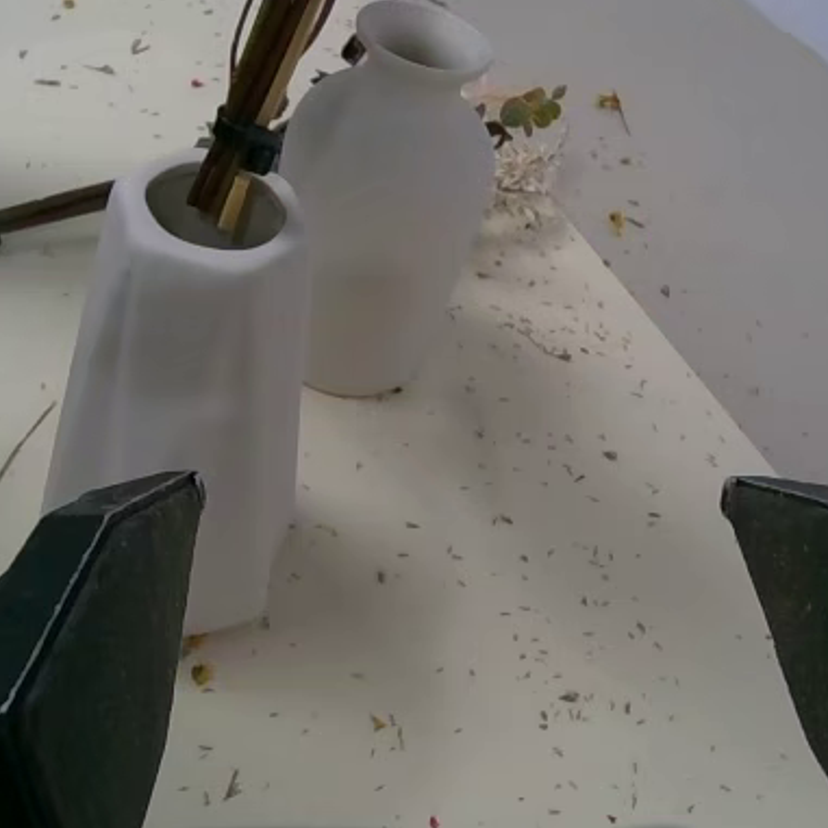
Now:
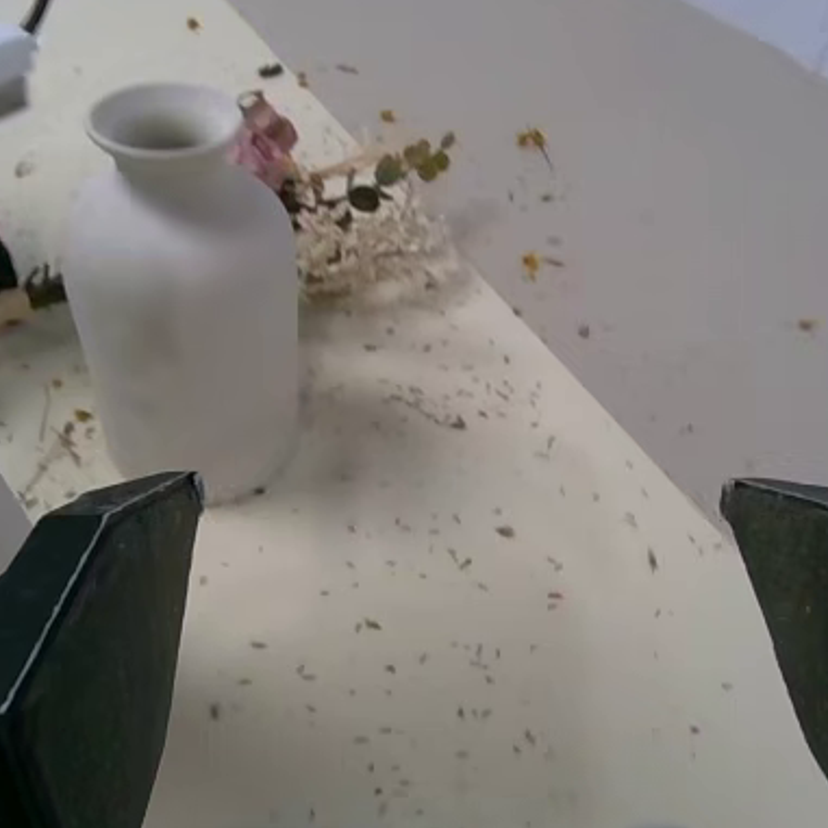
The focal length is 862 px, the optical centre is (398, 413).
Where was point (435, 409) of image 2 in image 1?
[543, 340]
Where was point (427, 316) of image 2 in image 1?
[529, 254]
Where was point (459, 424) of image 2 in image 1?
[565, 357]
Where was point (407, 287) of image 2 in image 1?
[511, 225]
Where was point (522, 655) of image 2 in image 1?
[630, 561]
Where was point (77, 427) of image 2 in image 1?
hidden
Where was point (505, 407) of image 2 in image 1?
[602, 347]
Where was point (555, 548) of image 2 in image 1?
[651, 476]
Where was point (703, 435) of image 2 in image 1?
[766, 397]
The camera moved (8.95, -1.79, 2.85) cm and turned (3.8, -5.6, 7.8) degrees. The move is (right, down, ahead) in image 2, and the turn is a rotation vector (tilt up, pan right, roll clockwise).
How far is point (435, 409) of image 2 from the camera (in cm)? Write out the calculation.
Same point in image 1: (543, 340)
Lens distortion: small
With the camera's turn undone = (543, 340) rotated by (-3.8, 5.6, -7.8) degrees = (623, 371)
Disparity in x = 623 - 435 = 188 px
Pixels from centre = 623 - 398 = 225 px
Depth = (focal length * move right - pixels from centre * move ahead) / disparity = (862 * 8.95 - 225 * 2.85) / 188 = (7714.9 - 641.25) / 188 = 7073.65 / 188 = 37.6 cm
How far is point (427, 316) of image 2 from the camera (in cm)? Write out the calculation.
Same point in image 1: (529, 254)
Lens distortion: small
With the camera's turn undone = (529, 254) rotated by (-3.8, 5.6, -7.8) degrees = (595, 288)
Disparity in x = 595 - 427 = 168 px
Pixels from centre = 595 - 398 = 197 px
Depth = (focal length * move right - pixels from centre * move ahead) / disparity = (862 * 8.95 - 197 * 2.85) / 168 = (7714.9 - 561.45) / 168 = 7153.45 / 168 = 42.6 cm
